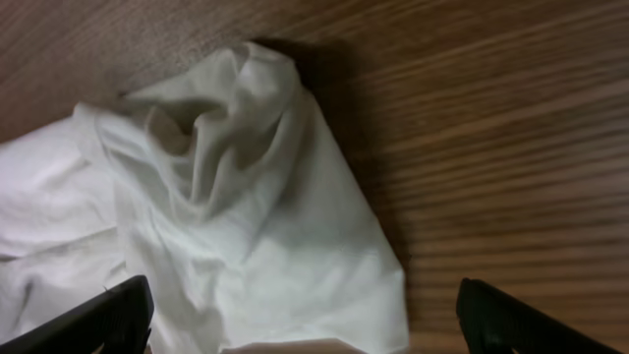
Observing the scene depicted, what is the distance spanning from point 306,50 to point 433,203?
8.0 centimetres

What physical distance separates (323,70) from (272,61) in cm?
2.0

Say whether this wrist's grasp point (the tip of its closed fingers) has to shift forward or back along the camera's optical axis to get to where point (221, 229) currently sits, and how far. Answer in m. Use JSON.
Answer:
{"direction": "forward", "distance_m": 0.037}

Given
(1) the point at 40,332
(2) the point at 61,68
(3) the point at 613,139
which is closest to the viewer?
(1) the point at 40,332

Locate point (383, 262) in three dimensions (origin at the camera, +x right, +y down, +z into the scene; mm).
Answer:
(31, 37, 138)

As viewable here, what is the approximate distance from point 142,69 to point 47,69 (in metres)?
0.067

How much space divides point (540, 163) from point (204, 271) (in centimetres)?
15.7

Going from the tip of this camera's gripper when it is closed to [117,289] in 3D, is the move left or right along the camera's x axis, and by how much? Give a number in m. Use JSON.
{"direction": "left", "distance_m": 0.049}

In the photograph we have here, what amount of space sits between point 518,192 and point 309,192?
0.080 metres

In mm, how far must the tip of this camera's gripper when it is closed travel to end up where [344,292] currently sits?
59

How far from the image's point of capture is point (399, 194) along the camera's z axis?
0.444ft

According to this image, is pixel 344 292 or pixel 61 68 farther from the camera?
pixel 61 68

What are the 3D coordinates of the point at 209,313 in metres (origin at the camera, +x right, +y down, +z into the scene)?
(-0.058, 0.078, 0.180)

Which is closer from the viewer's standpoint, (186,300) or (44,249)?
(186,300)

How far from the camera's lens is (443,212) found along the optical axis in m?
0.132

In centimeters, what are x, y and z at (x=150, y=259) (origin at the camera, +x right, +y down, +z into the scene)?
(-8.8, 4.6, 17.5)

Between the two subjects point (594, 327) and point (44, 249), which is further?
point (44, 249)

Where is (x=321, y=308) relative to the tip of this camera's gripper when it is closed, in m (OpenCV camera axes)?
(0.005, 0.030, 0.061)

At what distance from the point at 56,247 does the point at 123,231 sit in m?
0.097

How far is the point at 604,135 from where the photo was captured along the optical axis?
0.103 m

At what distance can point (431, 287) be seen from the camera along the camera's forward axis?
150 millimetres

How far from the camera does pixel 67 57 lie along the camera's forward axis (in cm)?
16.4

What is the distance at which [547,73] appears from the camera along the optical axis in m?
0.101

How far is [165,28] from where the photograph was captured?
0.139 meters

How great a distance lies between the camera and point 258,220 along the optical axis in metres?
0.129

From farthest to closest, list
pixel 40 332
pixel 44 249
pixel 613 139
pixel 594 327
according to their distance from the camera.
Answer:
pixel 44 249
pixel 594 327
pixel 613 139
pixel 40 332

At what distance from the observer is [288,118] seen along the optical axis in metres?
0.121
